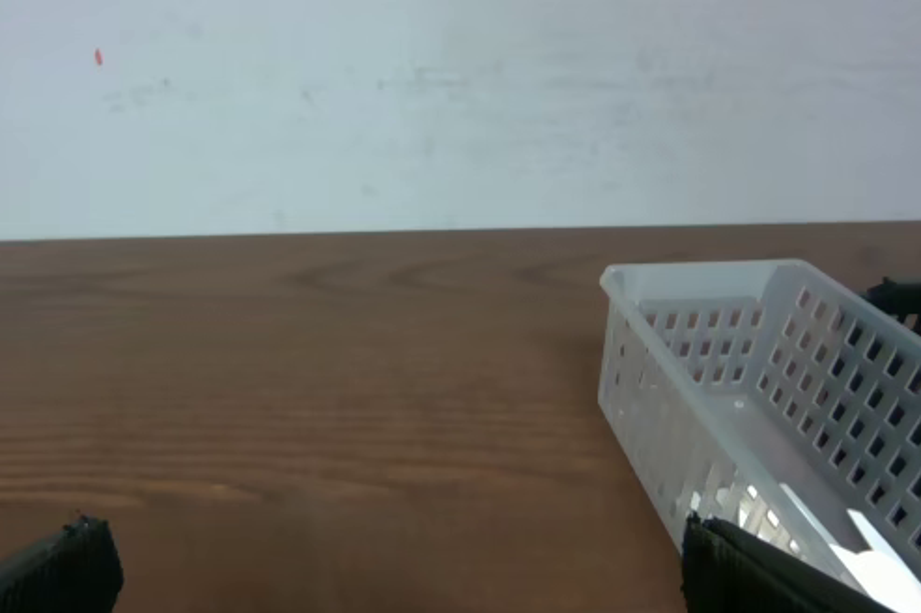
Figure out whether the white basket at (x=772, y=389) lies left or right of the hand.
right
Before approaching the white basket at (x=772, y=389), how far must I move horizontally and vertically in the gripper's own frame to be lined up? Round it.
23 cm right / 12 cm down
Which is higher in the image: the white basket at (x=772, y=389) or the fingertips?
the white basket at (x=772, y=389)
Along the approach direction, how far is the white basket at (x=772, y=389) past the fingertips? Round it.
25 cm
